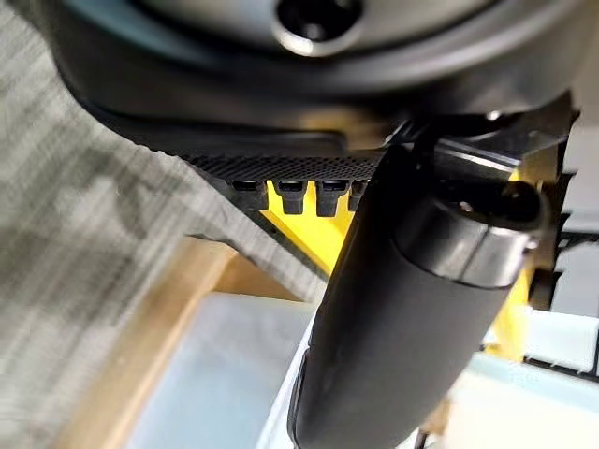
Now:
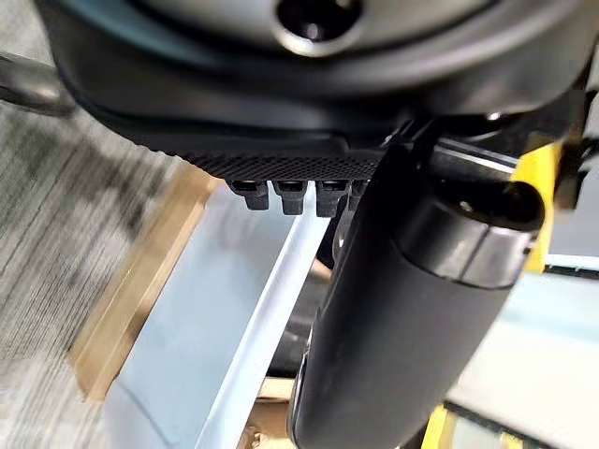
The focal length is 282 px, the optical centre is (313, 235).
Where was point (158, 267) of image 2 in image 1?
[135, 395]
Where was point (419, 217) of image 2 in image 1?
on the gripper
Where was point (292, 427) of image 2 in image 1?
on the gripper
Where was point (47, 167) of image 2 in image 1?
[35, 282]
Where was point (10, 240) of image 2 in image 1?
out of view
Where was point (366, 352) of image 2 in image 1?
on the gripper
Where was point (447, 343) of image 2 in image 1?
on the gripper
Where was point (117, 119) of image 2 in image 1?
on the gripper
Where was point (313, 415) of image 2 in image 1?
on the gripper
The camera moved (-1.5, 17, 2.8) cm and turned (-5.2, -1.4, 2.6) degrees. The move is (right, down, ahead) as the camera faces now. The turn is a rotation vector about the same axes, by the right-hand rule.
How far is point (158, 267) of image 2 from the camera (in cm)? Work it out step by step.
Same point in image 1: (135, 395)
Lens distortion: small
Corrected for the turn = (135, 395) rotated by (5.2, 1.4, -2.6) degrees = (159, 368)
Shift in y = 368 - 267 = 101 px
Pixels from centre = 368 - 235 = 133 px
Depth = (focal length * move down - pixels from centre * move ahead) / shift = (282 * 17 - 133 * 2.8) / 101 = (4794 - 372.4) / 101 = 4421.6 / 101 = 43.8 cm
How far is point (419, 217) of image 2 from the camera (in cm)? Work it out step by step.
Same point in image 1: it moves with the camera, so can't triangulate
Depth ≈ 5.2 cm
